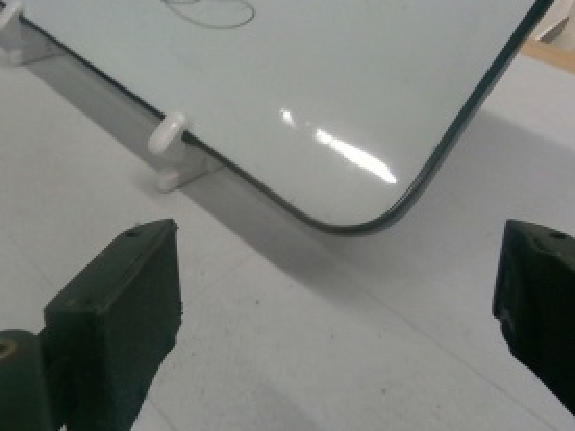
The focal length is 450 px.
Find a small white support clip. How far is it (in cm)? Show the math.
Location: (188, 161)
Endpoints: (163, 119), (191, 180)
Apparent span = sqrt((191 - 163)^2 + (180 - 119)^2) = 67 px
Physical span: about 3.4 cm
Distance from the camera = focal length * physical span / apparent span = 450 * 3.4 / 67 = 22.8 cm
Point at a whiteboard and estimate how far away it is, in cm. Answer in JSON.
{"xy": [326, 71], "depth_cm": 19.2}
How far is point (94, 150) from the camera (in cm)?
24.8
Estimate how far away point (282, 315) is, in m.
0.186
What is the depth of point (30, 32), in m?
0.293
